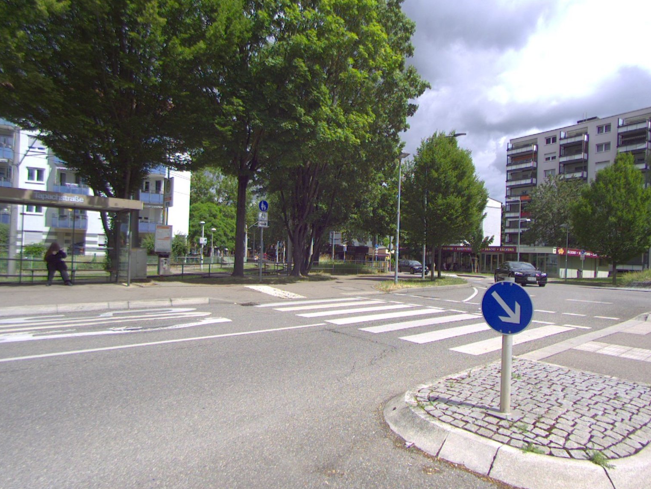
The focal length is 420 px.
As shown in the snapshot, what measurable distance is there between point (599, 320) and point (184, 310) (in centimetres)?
904

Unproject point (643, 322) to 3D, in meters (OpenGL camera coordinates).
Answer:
(6.53, -1.55, -8.84)

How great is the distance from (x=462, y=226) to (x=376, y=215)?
36.2 feet

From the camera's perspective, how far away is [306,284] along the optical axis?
15.0m

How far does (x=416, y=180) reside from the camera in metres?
20.9

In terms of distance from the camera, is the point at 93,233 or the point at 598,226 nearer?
the point at 598,226

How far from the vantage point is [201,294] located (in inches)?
430

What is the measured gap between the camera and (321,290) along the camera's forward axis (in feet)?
46.3

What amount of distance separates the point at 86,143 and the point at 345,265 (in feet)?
79.8

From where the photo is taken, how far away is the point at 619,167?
3641 cm

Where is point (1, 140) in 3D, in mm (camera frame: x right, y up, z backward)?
(-27286, 8377, -34558)

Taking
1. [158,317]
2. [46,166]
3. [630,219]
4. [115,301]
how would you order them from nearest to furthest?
1. [158,317]
2. [115,301]
3. [630,219]
4. [46,166]

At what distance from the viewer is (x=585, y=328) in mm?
8407

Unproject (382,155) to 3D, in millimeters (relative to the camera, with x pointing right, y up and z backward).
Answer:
(2518, 3840, -18955)

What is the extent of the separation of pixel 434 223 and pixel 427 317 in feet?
41.8

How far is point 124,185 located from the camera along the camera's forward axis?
13.8 metres

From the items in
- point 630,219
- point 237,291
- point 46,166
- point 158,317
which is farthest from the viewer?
point 46,166

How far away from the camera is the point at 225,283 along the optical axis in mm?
13891

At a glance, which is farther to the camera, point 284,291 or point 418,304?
point 284,291

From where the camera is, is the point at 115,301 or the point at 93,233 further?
the point at 93,233

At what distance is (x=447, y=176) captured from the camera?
65.9ft

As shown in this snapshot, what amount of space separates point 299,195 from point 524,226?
6337 centimetres

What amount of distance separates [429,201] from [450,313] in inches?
566
